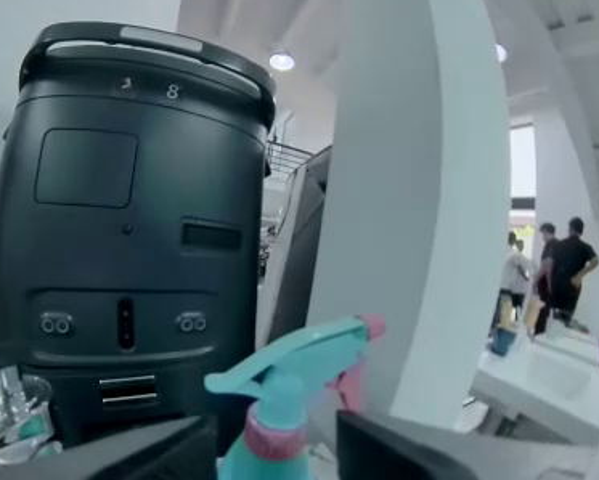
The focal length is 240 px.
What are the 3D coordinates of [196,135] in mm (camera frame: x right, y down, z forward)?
(-172, -189, 401)

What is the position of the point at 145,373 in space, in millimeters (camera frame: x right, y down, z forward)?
(-264, 220, 320)

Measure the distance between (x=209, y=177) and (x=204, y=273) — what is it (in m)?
0.170

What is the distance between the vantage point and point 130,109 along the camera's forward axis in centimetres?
33.8

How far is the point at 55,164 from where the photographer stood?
0.273 meters

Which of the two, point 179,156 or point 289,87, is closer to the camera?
point 179,156

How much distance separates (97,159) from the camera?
0.310 meters

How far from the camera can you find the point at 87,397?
0.255m

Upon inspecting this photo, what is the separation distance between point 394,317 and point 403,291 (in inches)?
1.39

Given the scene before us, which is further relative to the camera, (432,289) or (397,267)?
(397,267)

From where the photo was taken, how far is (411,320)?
0.266m

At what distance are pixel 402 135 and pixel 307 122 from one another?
6.613 m

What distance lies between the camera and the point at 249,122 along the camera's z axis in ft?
1.530

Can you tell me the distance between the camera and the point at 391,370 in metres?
0.274

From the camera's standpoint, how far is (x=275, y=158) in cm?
577.9

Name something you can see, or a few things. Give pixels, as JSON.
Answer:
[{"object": "shiny metal cup", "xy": [7, 413]}]

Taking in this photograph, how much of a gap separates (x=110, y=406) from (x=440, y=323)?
535 mm

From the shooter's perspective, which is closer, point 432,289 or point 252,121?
point 432,289
